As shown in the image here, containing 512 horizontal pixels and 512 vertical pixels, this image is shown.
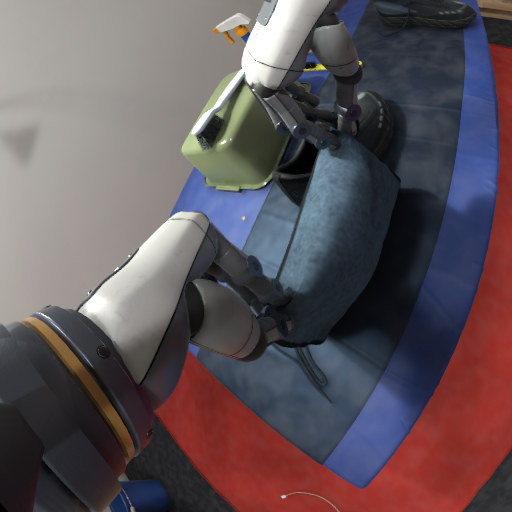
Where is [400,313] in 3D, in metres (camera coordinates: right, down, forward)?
(0.181, 0.072, 0.284)

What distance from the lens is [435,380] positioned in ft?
0.755

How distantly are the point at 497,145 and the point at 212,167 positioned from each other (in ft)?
1.752

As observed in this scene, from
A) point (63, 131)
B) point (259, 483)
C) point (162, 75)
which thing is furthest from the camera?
point (162, 75)

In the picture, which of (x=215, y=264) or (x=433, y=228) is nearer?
(x=215, y=264)

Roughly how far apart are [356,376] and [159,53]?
4.287 feet

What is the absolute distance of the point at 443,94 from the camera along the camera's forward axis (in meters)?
0.307

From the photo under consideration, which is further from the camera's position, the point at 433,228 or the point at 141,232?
the point at 141,232

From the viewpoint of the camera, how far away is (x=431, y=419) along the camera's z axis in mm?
462

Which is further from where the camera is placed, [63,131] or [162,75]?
[162,75]

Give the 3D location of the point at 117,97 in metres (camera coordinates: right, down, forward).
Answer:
(-0.563, -0.644, 0.808)

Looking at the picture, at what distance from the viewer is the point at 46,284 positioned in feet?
2.706

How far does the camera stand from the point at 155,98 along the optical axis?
920 mm

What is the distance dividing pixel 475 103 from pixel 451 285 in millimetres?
319

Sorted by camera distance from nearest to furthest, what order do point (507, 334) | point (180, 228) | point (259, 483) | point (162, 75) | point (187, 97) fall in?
1. point (180, 228)
2. point (507, 334)
3. point (259, 483)
4. point (162, 75)
5. point (187, 97)

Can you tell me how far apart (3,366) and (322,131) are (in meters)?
0.225

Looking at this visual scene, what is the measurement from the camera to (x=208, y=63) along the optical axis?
3.322 feet

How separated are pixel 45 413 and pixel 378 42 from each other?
756mm

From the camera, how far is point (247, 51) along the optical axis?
143 millimetres

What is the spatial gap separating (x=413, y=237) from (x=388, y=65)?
1.306 feet

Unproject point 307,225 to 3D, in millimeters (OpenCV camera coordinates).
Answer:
(42, -25, 205)

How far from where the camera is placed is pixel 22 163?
2.078 feet

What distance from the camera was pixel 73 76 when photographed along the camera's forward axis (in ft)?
2.118
